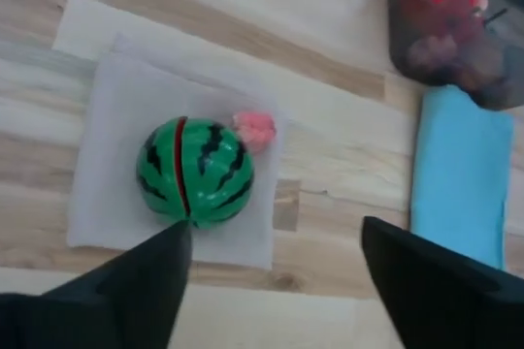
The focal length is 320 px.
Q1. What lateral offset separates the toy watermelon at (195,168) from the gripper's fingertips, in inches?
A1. left: 1.3in

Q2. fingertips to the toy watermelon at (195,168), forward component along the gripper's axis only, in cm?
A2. 4.3cm

